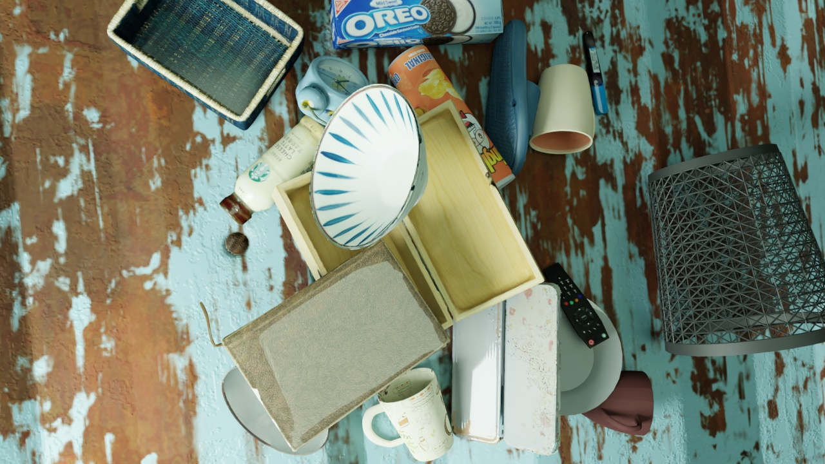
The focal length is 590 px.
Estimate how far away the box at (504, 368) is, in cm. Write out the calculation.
Opposite edges: (540, 284), (540, 454)
Actual size across the line of sight ~ 22.4 cm
Size in the image = 454 - 284 = 170 px
Depth = focal length * actual size / size in the image = 590 * 22.4 / 170 = 77.7 cm
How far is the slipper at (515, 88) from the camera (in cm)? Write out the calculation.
Opposite edges: (523, 22), (505, 160)
Actual size across the line of sight ~ 18.6 cm
Size in the image = sqrt((523 - 505)**2 + (160 - 22)**2) = 139 px
Depth = focal length * actual size / size in the image = 590 * 18.6 / 139 = 78.9 cm
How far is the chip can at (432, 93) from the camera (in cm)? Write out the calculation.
Opposite edges: (403, 52), (498, 188)
Actual size across the line of sight ~ 21.7 cm
Size in the image = sqrt((498 - 403)**2 + (188 - 52)**2) = 166 px
Depth = focal length * actual size / size in the image = 590 * 21.7 / 166 = 77.1 cm
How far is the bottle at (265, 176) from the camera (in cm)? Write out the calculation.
Opposite edges: (229, 214), (323, 126)
Actual size across the line of sight ~ 16.4 cm
Size in the image = sqrt((323 - 229)**2 + (214 - 126)**2) = 129 px
Depth = focal length * actual size / size in the image = 590 * 16.4 / 129 = 75.0 cm
